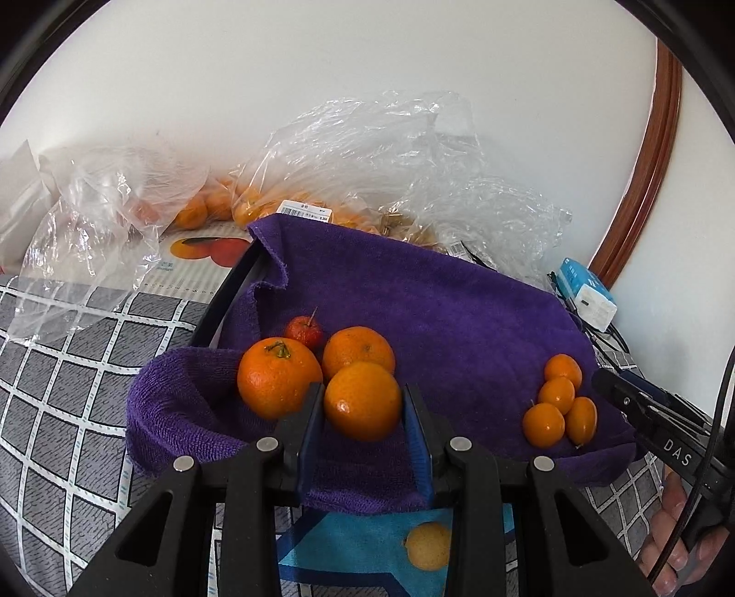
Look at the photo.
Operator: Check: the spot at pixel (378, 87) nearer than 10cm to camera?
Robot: Nope
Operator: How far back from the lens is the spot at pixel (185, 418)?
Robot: Around 9.0cm
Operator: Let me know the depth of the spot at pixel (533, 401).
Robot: Around 19.3cm
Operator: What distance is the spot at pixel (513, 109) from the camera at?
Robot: Around 28.9cm
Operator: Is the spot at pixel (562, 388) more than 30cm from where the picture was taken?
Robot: Nope
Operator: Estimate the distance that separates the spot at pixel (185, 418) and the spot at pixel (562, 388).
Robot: Around 24.1cm
